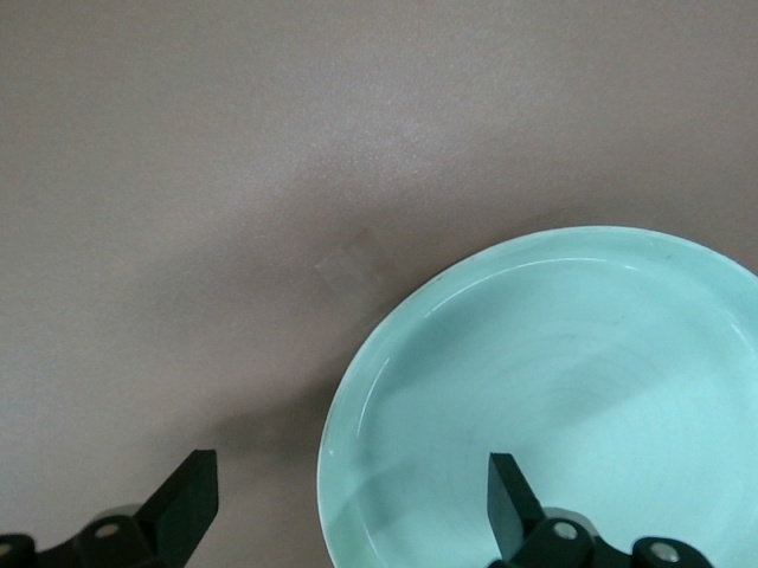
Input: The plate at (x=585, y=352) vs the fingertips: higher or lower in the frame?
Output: Higher
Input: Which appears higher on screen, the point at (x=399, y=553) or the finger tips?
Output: The finger tips
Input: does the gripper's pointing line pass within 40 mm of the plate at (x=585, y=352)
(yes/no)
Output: No
